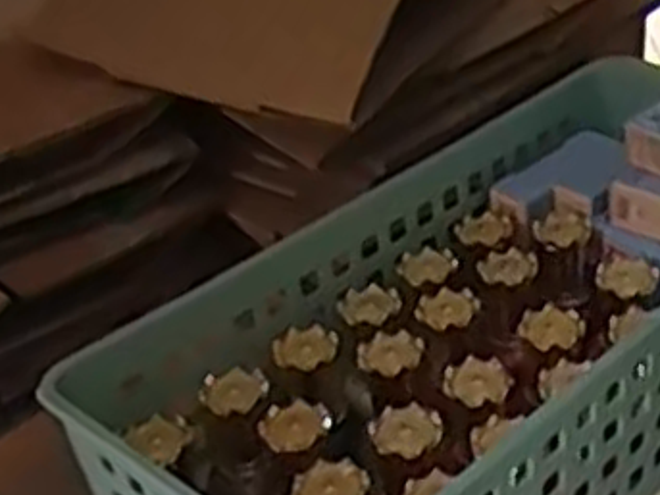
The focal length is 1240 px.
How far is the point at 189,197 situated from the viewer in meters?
0.516

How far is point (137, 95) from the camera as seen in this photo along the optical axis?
19.91 inches

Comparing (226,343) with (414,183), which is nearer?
(226,343)

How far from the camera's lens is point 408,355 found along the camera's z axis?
41.8cm

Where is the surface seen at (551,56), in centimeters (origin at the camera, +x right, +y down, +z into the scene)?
(10.0, -8.7, 55.2)

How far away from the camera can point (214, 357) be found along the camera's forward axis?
1.405 feet

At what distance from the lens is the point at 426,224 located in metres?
0.477

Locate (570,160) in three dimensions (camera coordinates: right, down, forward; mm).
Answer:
(102, -37, 517)

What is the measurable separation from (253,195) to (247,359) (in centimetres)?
11.1

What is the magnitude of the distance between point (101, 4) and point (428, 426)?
0.287 metres

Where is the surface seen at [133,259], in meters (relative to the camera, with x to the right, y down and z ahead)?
(-0.078, 0.004, 0.508)

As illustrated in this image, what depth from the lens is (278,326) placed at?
44.1 centimetres

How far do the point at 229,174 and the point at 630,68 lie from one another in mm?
180

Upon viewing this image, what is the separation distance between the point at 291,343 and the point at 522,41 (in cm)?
19.4

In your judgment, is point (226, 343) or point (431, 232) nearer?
point (226, 343)

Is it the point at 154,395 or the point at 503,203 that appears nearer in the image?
the point at 154,395

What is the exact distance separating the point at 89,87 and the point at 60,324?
0.096 meters

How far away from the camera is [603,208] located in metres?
0.464

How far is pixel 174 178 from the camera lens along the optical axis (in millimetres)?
514

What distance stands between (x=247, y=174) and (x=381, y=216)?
8.3 cm

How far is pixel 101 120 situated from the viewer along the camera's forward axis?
50.3 centimetres
